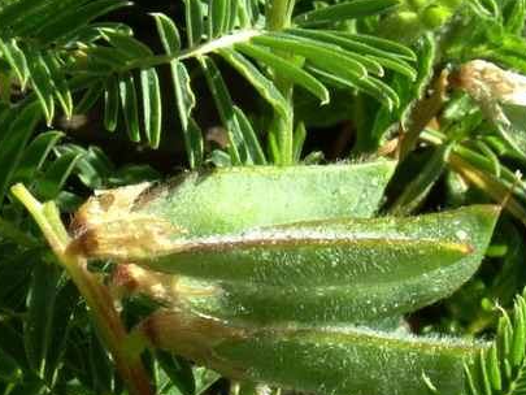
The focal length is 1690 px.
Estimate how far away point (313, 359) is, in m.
0.130
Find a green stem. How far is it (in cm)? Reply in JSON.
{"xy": [111, 338], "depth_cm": 13.4}
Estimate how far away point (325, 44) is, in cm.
14.3
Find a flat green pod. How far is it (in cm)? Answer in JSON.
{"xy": [321, 267], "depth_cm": 12.7}
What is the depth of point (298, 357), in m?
0.130
